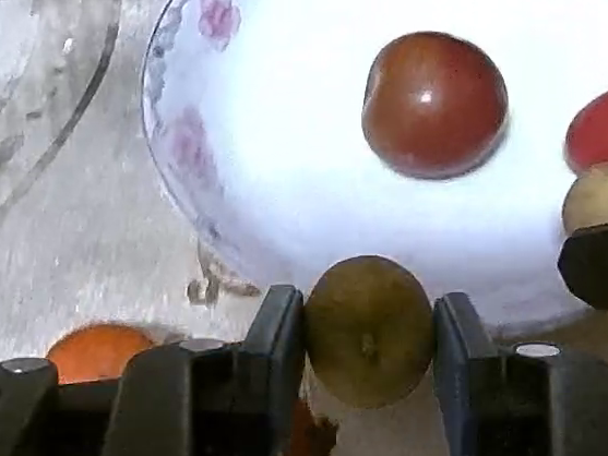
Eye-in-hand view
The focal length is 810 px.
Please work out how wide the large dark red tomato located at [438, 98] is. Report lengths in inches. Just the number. 1.6
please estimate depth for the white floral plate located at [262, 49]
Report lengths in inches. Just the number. 10.7
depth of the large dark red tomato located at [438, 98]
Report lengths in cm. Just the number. 22.4
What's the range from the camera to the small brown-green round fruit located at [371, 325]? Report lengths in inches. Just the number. 5.6
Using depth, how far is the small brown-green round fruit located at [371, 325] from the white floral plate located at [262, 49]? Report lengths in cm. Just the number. 14.9
